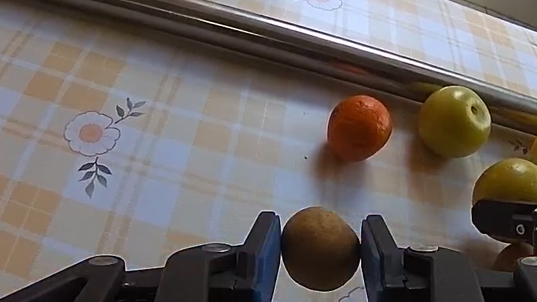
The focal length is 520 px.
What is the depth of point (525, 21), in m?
1.609
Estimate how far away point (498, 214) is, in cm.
25.0
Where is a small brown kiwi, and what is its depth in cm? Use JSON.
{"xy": [321, 248], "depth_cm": 13.3}
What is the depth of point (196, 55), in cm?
33.0
